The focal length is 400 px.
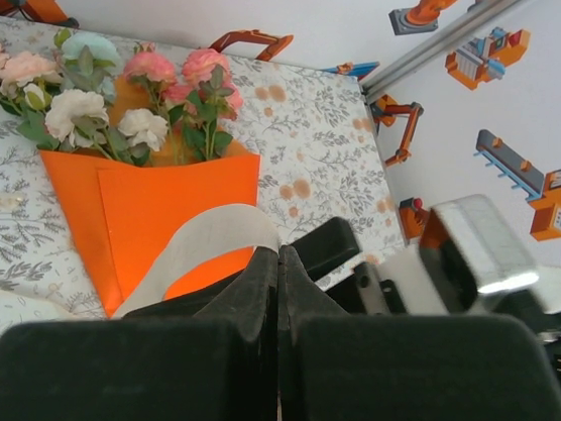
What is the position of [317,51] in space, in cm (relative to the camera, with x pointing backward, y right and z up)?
(-81.8, 7.7, 33.2)

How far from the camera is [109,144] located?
538 mm

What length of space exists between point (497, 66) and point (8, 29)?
843 mm

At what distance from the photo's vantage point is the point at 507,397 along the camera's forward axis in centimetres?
3.0

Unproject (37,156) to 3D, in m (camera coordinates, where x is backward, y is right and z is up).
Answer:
(-0.510, -0.320, 0.070)

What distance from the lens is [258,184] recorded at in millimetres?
704

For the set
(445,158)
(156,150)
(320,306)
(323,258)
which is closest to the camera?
(320,306)

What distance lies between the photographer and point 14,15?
1.799 ft

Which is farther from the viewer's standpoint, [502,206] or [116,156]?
[502,206]

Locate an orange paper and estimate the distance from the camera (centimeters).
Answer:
(158, 210), 54.3 centimeters

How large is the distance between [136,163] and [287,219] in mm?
283

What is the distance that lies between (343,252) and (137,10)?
23.06 inches

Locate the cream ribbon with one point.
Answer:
(198, 240)

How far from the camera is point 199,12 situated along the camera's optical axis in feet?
2.069

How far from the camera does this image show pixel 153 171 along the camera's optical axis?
21.81 inches

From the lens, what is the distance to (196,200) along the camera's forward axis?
0.589m

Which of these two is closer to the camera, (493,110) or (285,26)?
(285,26)

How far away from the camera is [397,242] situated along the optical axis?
88.1 cm

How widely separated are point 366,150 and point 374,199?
0.117m
